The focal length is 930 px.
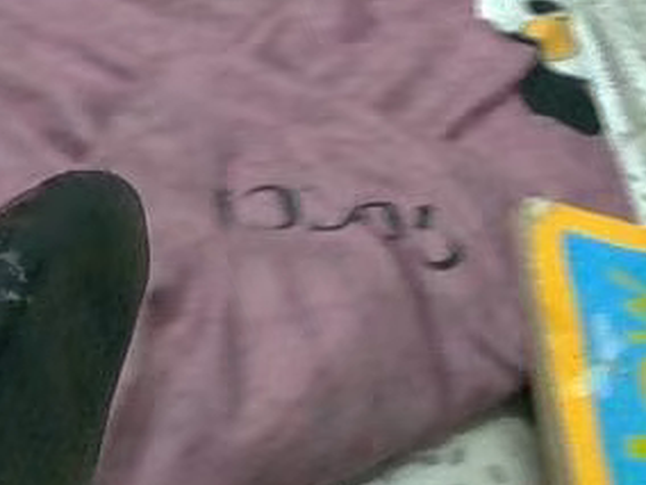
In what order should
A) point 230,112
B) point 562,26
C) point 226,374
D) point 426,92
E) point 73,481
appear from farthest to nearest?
1. point 562,26
2. point 426,92
3. point 230,112
4. point 226,374
5. point 73,481

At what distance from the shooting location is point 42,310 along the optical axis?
0.245ft

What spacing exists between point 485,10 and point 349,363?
0.920ft

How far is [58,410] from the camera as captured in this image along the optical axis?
0.260ft

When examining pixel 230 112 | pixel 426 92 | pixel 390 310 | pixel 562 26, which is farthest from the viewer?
pixel 562 26

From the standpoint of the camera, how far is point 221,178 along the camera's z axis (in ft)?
1.083

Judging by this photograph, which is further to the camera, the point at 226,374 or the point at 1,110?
the point at 1,110

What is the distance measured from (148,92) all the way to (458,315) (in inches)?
5.98

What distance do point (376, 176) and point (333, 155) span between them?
0.062 feet

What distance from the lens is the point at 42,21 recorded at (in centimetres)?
42.5

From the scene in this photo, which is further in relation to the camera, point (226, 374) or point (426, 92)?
point (426, 92)

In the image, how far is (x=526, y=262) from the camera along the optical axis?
1.183 feet

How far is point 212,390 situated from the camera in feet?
0.864

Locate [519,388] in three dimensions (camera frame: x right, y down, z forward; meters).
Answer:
(0.073, 0.054, 0.348)

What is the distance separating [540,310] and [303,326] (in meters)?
0.105

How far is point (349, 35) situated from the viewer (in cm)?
46.4

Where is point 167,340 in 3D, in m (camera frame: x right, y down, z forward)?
(-0.043, 0.027, 0.264)

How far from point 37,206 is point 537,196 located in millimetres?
349

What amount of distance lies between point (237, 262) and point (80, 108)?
132 millimetres

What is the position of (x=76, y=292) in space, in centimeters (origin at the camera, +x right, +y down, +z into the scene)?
(-2.1, 0.4, 8.3)

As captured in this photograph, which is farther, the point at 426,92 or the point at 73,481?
the point at 426,92

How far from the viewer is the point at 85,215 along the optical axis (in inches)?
3.55

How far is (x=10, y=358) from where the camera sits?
0.226 ft
